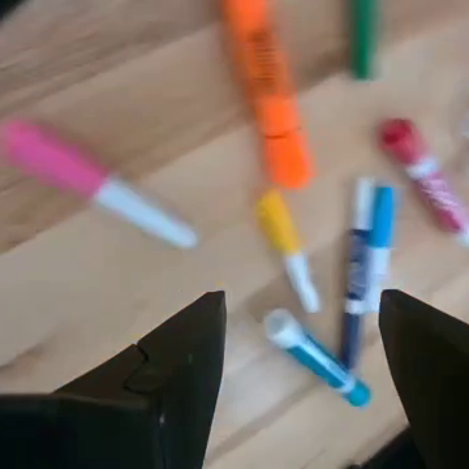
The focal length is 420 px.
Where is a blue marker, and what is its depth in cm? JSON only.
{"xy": [319, 358], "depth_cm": 25.9}
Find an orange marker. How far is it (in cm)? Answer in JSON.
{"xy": [266, 90], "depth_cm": 18.1}
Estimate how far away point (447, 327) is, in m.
0.083
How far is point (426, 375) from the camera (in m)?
0.083
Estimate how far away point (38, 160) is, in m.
0.154
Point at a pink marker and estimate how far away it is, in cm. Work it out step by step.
Location: (90, 183)
Edge pixels: (1, 131), (197, 243)
Apparent size = √((197 - 1)² + (243 - 131)²) = 226 px
Real size ≈ 8.9 cm
Depth = focal length × real size / apparent size = 420 × 8.9 / 226 = 16.5 cm
